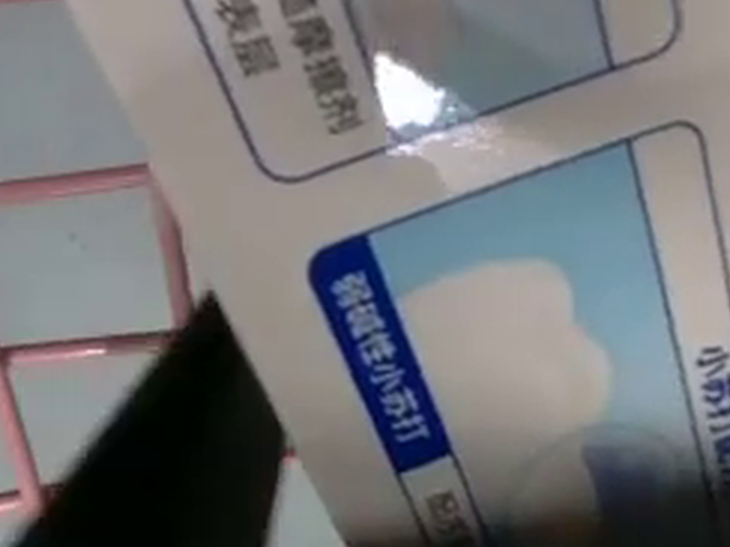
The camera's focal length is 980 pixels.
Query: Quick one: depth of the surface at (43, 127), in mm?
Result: 824 millimetres
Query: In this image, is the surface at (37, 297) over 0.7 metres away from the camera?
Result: yep
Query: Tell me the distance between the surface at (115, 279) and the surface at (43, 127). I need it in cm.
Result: 14 centimetres
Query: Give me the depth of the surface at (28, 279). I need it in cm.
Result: 87 centimetres
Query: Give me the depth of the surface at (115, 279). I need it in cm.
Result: 86 centimetres
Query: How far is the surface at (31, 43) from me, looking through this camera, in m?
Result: 0.79 metres
